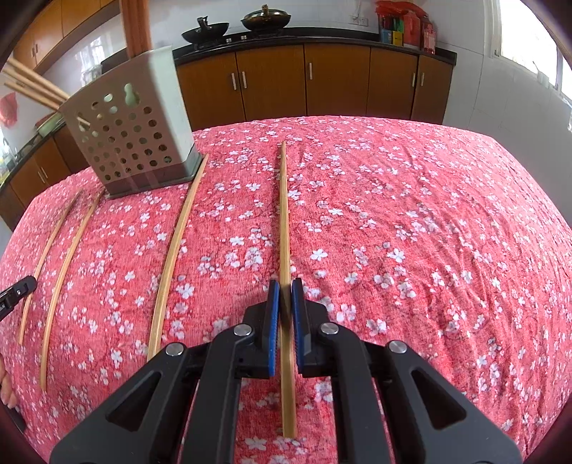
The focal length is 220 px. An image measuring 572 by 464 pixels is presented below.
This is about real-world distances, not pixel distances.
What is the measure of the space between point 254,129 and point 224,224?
17.6 cm

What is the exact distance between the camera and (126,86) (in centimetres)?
11.9

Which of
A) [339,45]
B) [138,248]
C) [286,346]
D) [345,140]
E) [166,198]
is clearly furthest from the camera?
[339,45]

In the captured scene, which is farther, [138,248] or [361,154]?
[361,154]

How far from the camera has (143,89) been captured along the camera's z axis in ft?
0.416

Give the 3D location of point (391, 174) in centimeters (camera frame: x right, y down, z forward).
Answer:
(10.8, -5.9, 20.2)

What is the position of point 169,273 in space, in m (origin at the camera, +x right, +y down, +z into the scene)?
(-0.081, 0.029, 0.137)

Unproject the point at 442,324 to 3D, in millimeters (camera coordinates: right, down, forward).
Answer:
(97, 57, 102)

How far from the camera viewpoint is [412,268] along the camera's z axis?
0.131 meters

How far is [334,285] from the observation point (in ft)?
0.423

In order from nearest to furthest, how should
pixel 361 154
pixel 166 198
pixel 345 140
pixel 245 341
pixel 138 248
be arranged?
pixel 245 341 → pixel 138 248 → pixel 166 198 → pixel 361 154 → pixel 345 140

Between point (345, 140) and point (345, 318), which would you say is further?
point (345, 140)

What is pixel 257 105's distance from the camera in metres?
1.147

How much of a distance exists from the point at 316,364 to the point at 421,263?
0.370 ft

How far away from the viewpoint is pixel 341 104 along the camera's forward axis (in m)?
1.198

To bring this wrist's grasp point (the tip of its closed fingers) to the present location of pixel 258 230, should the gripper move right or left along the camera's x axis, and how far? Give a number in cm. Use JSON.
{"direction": "left", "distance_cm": 2.1}

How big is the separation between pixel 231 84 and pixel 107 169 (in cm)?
113.1

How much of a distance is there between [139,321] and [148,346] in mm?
21

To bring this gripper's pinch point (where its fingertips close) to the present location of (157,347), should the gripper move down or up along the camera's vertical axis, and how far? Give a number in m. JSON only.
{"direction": "down", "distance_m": 0.034}

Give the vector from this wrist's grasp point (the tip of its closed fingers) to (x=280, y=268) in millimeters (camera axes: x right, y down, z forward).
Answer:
(-5, -13, 9)

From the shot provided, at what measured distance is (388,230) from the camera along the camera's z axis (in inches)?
6.06

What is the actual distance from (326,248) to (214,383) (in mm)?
114

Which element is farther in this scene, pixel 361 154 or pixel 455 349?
pixel 361 154

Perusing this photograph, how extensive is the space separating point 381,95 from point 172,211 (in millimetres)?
1502

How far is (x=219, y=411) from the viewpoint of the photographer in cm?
3.9

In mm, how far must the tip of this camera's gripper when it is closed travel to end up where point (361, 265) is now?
51

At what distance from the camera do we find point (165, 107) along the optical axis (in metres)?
0.150
